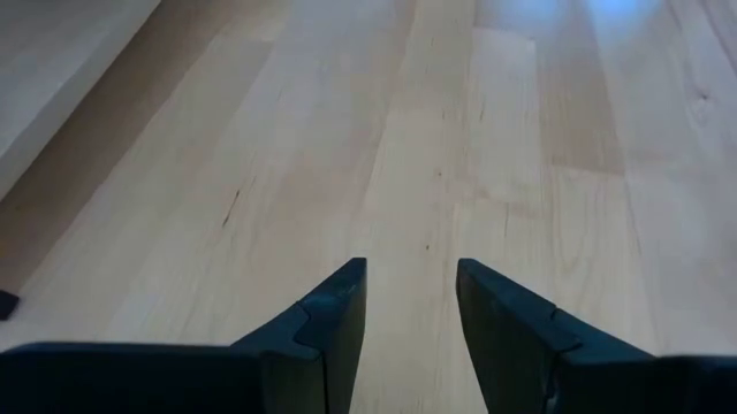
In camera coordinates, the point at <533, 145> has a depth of 21 centimetres.
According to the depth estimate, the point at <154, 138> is 21 centimetres from the camera.
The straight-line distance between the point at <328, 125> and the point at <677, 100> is 22 centimetres.
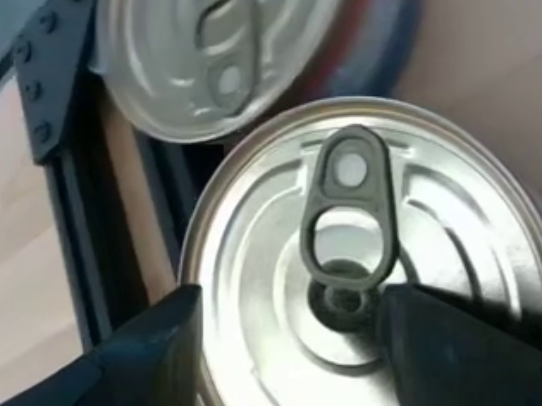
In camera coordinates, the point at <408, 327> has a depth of 9 centimetres.
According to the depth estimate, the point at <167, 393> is 8 centimetres from the camera.
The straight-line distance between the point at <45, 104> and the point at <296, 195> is 14 centimetres.
